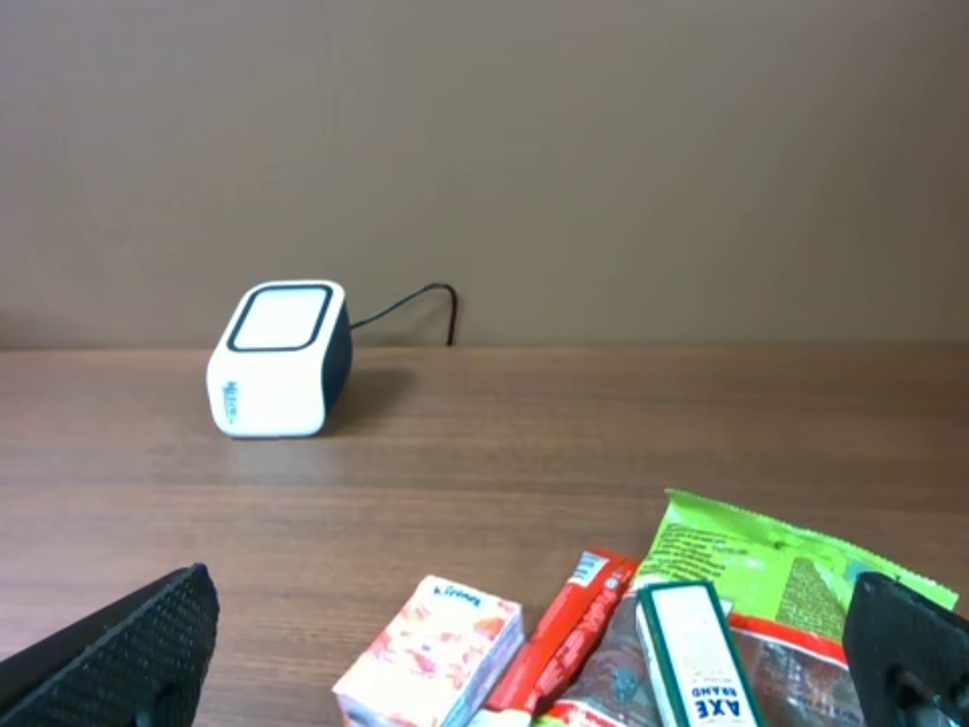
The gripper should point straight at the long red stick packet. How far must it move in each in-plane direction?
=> right 0.7 centimeters; down 16.5 centimeters
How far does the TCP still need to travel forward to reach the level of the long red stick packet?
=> 13.1 centimeters
